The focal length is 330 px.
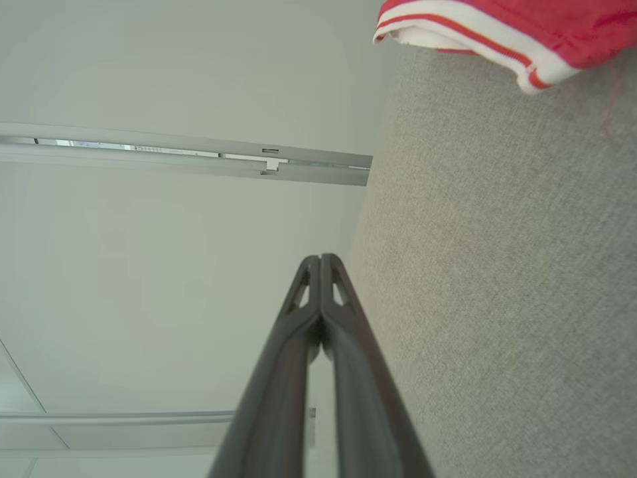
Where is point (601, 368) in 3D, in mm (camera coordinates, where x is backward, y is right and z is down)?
(-125, 109, 50)

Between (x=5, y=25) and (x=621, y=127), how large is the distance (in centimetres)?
77.7

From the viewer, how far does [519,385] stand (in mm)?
161

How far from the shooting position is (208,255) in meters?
0.76

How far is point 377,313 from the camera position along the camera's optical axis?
1.087ft

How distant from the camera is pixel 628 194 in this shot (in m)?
0.12

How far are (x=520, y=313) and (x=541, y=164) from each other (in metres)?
0.07

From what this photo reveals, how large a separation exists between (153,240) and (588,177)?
757 millimetres

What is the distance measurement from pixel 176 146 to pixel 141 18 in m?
0.21

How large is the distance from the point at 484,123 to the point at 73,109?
2.199 feet

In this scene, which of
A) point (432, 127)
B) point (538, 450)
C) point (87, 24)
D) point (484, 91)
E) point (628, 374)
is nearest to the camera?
point (628, 374)

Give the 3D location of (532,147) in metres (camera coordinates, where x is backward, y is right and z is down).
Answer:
(-0.160, 0.104, -0.044)

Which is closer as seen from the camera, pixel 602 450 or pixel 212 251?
pixel 602 450

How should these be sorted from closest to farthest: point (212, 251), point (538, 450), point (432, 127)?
point (538, 450)
point (432, 127)
point (212, 251)

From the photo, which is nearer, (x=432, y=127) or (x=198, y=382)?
(x=432, y=127)

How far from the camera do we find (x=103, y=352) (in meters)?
0.89

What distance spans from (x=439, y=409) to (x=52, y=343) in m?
1.04

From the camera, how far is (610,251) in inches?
4.87

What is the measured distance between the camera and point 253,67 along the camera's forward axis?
1.863 ft

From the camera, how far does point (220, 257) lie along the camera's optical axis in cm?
76.5

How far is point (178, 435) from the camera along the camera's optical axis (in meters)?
1.17

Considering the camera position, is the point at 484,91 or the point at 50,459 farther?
the point at 50,459

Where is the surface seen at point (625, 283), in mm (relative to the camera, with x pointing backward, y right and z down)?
(-118, 112, 16)
